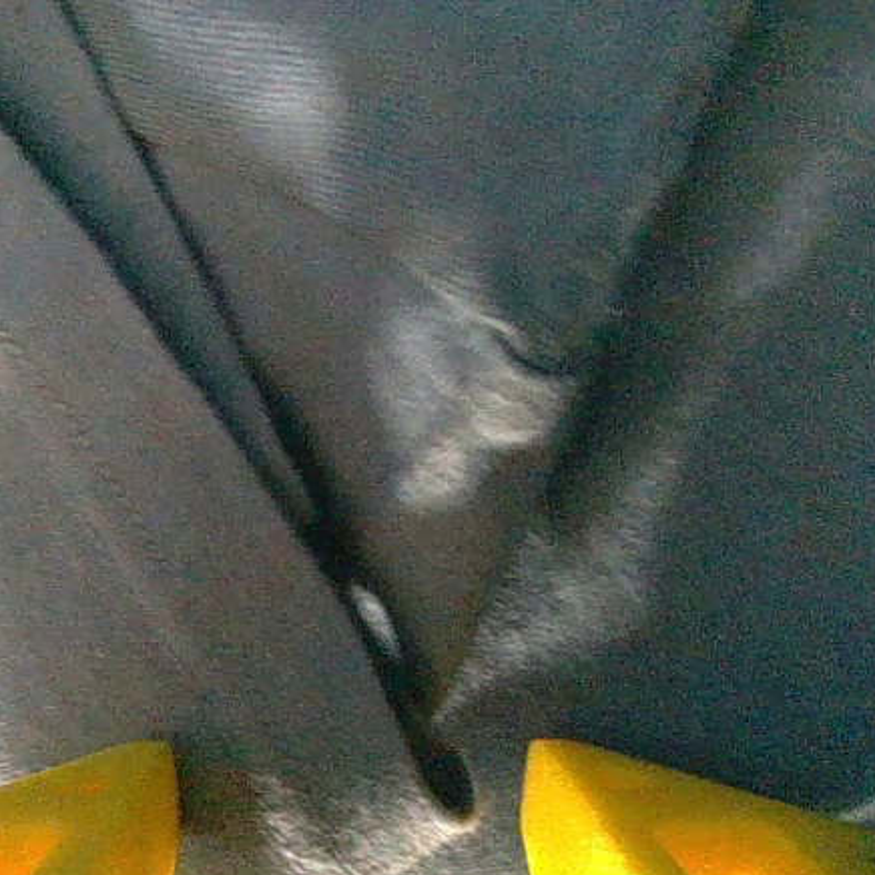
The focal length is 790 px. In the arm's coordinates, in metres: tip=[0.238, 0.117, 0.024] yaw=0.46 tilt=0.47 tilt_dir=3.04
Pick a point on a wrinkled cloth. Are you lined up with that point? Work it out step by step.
Wrinkled cloth: at (556, 316)
Going straight down, the gripper lands at: (358, 769)
Offset right in the image: about 0.020 m
Offset up in the image: about 0.054 m
Image right, in the arm's axes = (cos(yaw), sin(yaw)) = (cos(0.46), sin(0.46)) = (0.896, 0.444)
Image up, in the arm's axes = (-sin(yaw), cos(yaw)) = (-0.444, 0.896)
Move = offset right * image right + offset up * image up = 0.020 * (0.896, 0.444) + 0.054 * (-0.444, 0.896) = (-0.006, 0.057) m
Target = tip + move = (0.238, 0.117) + (-0.006, 0.057) = (0.232, 0.174) m
Distance to move = sqrt((-0.006)^2 + 0.057^2) = 0.057 m
Lined up (within 0.02 m)? 0.057 >= 0.02, so no
